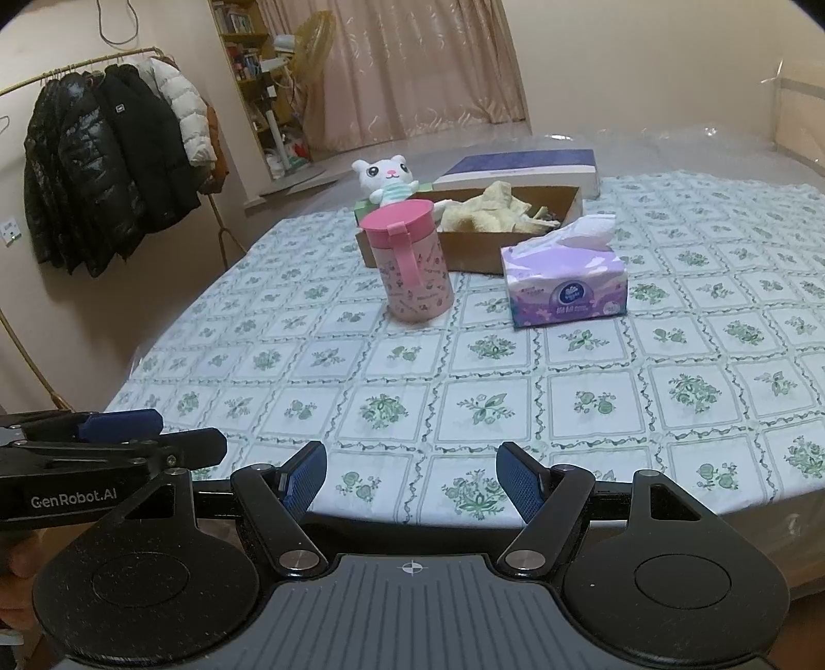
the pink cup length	156 millimeters
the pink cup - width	80 millimeters
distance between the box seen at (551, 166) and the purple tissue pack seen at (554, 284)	492 millimeters
